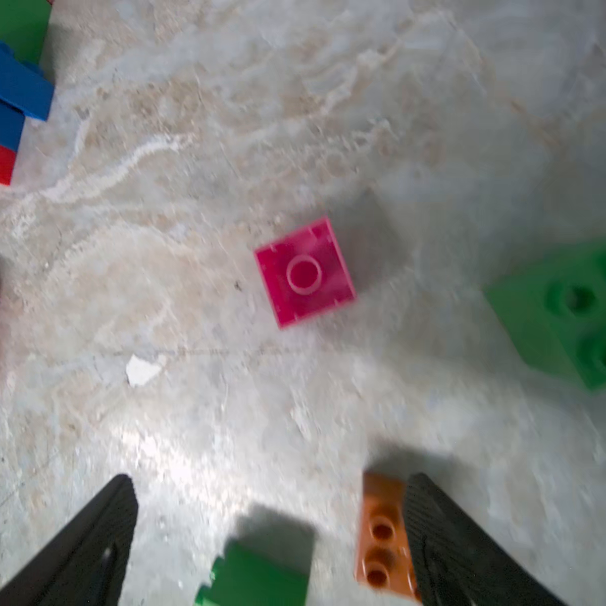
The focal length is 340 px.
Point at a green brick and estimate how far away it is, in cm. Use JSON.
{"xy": [254, 578], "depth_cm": 14.5}
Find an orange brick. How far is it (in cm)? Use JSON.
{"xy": [382, 535], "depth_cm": 12.6}
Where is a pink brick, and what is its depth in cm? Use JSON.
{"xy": [303, 272], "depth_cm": 13.2}
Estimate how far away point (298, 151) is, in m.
0.157
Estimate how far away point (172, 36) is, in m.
0.173
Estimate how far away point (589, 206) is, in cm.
13.0
